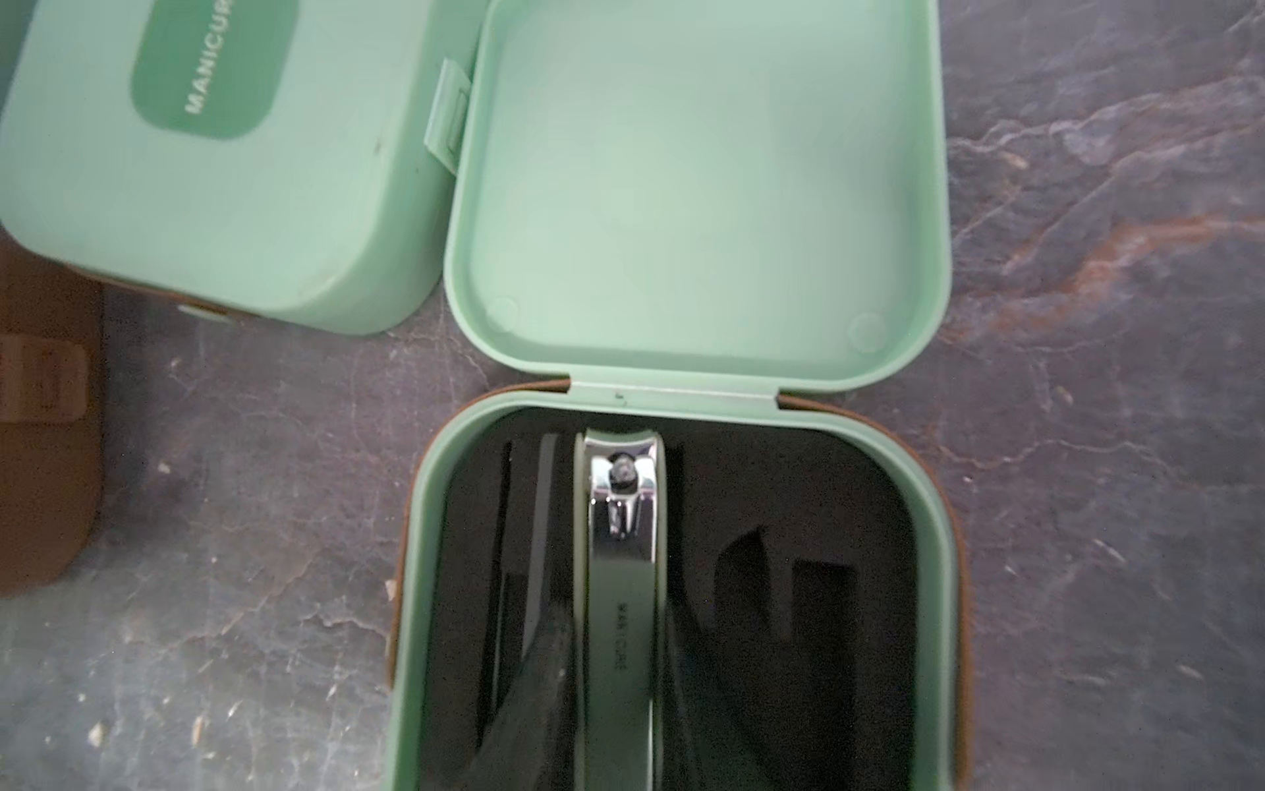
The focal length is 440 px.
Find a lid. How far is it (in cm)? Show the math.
Location: (700, 204)
Edge pixels: (456, 195), (946, 195)
Size in the image = 946 - 456 = 490 px
Physical size: about 10.4 cm
Distance from the camera = focal length * physical size / size in the image = 440 * 10.4 / 490 = 9.3 cm
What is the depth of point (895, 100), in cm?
9.4
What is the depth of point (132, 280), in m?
0.10
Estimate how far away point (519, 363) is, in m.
0.09
